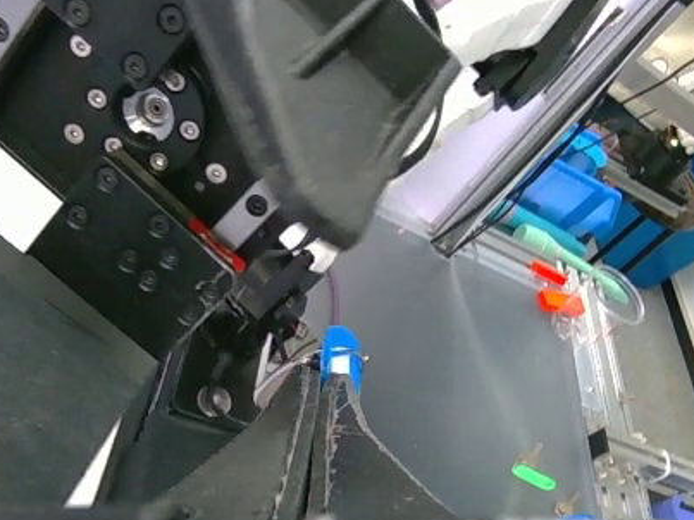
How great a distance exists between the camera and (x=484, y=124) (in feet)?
2.588

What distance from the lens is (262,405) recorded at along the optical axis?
61.2 cm

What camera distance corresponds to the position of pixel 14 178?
2.065ft

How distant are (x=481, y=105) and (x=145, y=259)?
393mm

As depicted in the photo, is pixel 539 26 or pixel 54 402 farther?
pixel 539 26

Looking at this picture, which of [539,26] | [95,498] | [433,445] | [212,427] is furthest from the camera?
[433,445]

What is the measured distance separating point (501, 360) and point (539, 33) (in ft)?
1.483

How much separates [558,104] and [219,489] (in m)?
0.727

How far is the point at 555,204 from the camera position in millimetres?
1077

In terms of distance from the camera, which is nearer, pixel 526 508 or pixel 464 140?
pixel 526 508

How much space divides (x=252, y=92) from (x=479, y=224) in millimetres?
775

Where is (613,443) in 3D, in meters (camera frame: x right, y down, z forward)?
(0.318, 0.218, 0.790)

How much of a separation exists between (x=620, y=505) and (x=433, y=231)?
40.0 centimetres

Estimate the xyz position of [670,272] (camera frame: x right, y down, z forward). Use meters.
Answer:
(1.246, 0.051, 2.599)

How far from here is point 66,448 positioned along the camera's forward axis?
0.148 metres

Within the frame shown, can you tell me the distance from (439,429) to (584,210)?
538 millimetres

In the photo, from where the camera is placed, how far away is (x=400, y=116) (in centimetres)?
14.1

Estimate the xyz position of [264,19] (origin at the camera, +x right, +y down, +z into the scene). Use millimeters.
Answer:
(-15, -42, 123)

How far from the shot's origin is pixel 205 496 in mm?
78

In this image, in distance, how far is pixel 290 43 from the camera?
0.126 m

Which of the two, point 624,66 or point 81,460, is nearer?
point 81,460

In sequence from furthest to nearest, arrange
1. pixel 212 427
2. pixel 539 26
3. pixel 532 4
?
pixel 212 427 → pixel 539 26 → pixel 532 4

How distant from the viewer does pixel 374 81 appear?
150mm
